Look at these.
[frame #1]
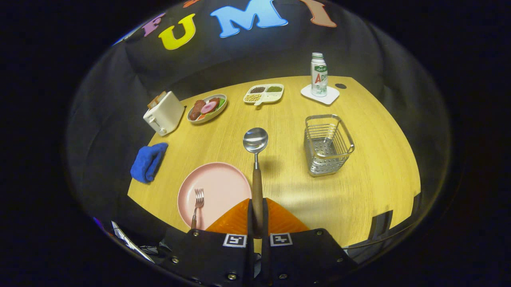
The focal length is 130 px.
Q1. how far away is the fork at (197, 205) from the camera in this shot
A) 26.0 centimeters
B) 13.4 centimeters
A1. A

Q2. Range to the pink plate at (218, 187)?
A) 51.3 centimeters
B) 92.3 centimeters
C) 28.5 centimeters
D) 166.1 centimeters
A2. C

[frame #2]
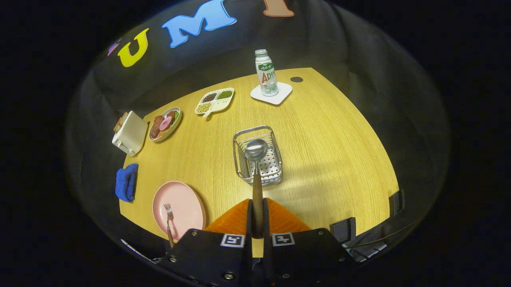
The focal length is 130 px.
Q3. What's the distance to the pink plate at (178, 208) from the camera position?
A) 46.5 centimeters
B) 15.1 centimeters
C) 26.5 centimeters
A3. C

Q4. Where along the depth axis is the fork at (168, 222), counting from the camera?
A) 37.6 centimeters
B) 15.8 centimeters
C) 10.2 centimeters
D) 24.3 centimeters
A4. D

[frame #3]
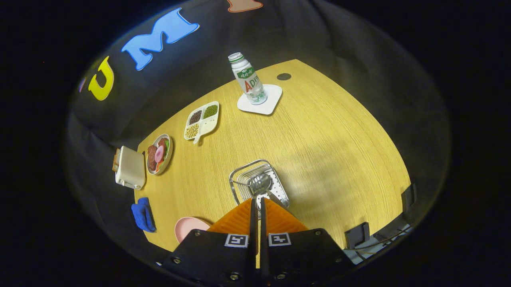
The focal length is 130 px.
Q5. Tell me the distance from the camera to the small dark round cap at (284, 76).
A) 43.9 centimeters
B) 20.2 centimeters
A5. A

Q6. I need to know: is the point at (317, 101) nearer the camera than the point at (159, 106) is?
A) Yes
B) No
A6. A

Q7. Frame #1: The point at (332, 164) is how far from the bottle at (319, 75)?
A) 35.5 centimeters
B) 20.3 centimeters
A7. A

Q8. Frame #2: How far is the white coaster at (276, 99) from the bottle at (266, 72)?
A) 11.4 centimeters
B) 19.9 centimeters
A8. A

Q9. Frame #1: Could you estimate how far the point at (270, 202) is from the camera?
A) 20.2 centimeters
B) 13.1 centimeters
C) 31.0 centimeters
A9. B

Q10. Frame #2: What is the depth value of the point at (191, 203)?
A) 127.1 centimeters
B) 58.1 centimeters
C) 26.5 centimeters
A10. C

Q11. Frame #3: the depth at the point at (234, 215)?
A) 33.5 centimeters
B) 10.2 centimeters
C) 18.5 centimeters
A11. B

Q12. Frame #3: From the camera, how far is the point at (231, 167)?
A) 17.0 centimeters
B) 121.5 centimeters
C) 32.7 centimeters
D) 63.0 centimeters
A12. C

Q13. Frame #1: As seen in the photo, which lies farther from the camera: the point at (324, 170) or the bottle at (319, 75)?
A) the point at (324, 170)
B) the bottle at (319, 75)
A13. B

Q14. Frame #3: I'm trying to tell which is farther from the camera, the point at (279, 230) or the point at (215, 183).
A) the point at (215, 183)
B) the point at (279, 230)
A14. A

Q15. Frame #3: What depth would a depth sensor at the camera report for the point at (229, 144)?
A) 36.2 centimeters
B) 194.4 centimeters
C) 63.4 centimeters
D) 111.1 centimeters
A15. A

